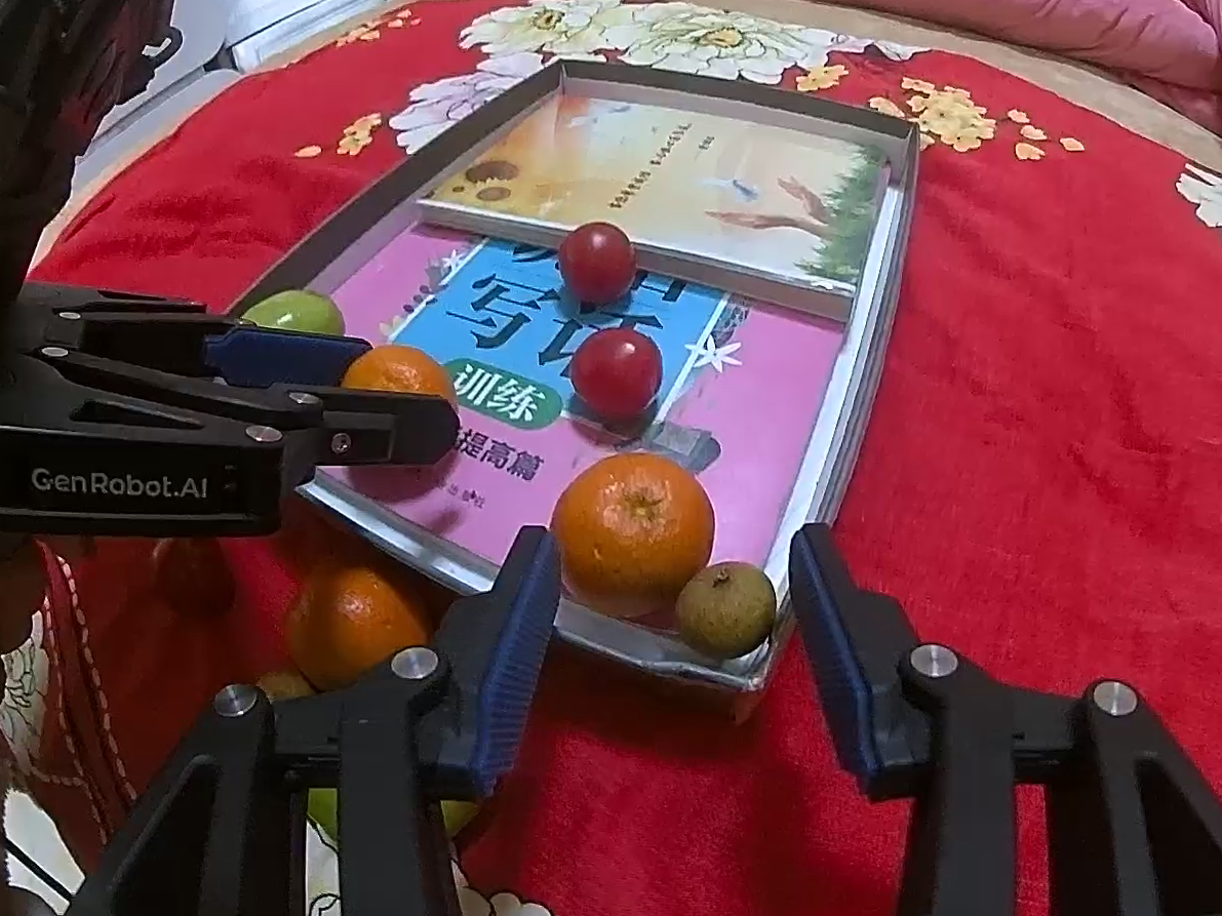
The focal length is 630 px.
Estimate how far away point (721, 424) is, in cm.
20.4
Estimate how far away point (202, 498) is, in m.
0.083
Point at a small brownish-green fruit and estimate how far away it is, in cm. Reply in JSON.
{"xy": [728, 607], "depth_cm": 13.3}
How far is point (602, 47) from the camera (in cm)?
42.4
